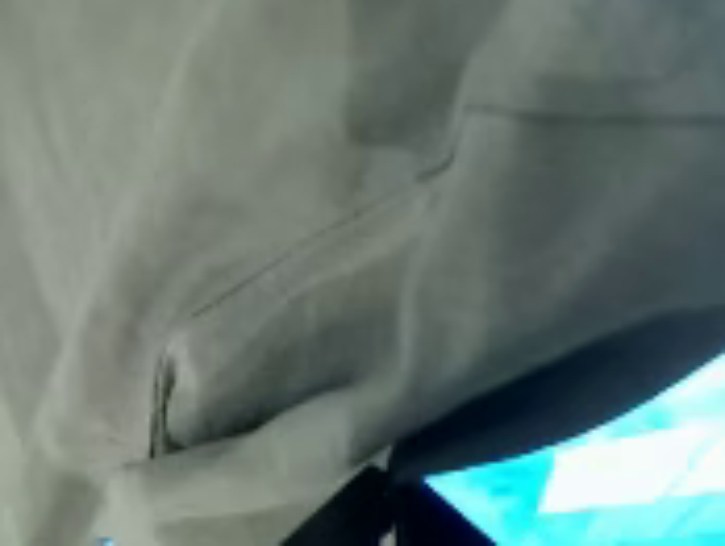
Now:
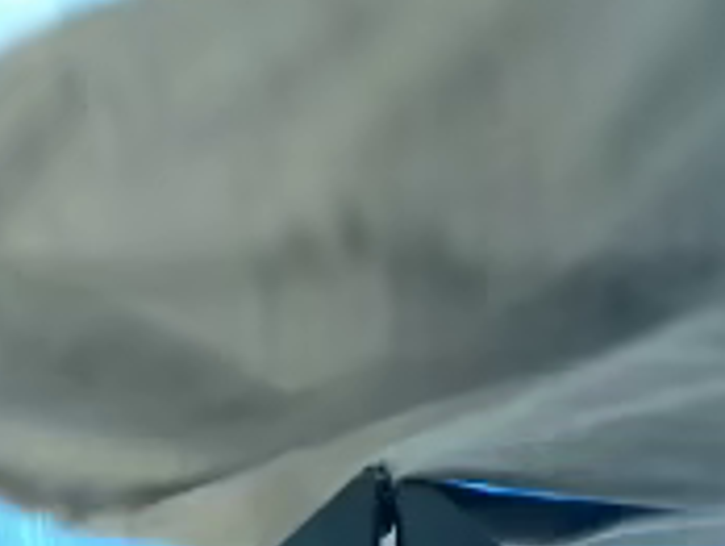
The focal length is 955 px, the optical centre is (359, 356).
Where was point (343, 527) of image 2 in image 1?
on the gripper
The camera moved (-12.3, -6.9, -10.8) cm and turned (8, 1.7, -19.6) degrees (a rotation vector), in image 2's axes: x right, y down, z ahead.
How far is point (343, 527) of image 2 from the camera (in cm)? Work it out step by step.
Match in image 1: it moves with the camera, so can't triangulate
Depth by eye: about 13.6 cm
